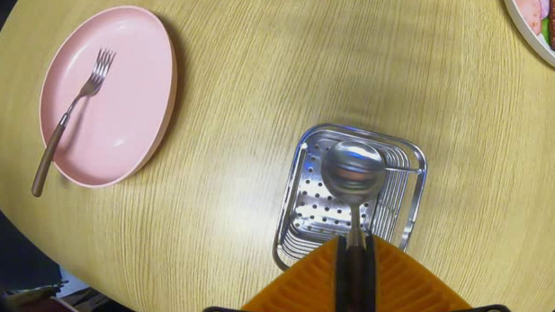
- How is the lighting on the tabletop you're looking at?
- Bright, with a glare spot
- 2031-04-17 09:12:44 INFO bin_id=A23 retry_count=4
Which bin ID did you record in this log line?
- A23
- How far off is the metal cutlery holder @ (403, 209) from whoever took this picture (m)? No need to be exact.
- Around 0.24 m.
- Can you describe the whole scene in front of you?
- I see a light wood-grain table with a curved edge, and a pink plate on the left with a fork resting across it. My orange gripper is at the bottom, with a metal spoon extending from it over a perforated metal basket. Part of another dish with colorful contents shows in the top right corner.
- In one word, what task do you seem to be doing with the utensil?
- Placing
